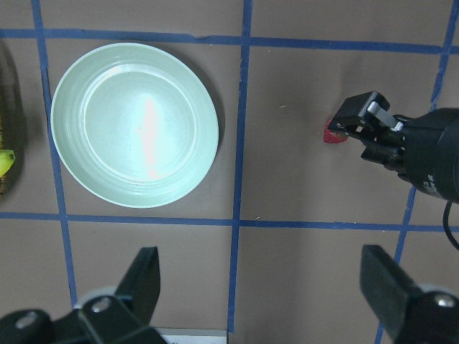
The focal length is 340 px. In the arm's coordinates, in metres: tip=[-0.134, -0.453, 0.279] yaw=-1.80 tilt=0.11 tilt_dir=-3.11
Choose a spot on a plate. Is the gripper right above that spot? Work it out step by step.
Plate: at (134, 125)
Going straight down, the gripper lands at: (242, 133)
Offset right in the image ≈ -0.135 m
Offset up in the image ≈ 0.015 m
Image right, in the arm's axes = (cos(yaw), sin(yaw)) = (cos(-1.80), sin(-1.80)) = (-0.227, -0.974)
Image up, in the arm's axes = (-sin(yaw), cos(yaw)) = (0.974, -0.227)
Move = offset right × image right + offset up × image up = -0.135 × (-0.227, -0.974) + 0.015 × (0.974, -0.227) = (0.045, 0.128) m
Goal = tip + move = (-0.134, -0.453) + (0.045, 0.128) = (-0.089, -0.325) m
Distance to move = √(0.045² + 0.128²) = 0.136 m
Lined up (within 0.02 m)? 0.136 ≥ 0.02, so no
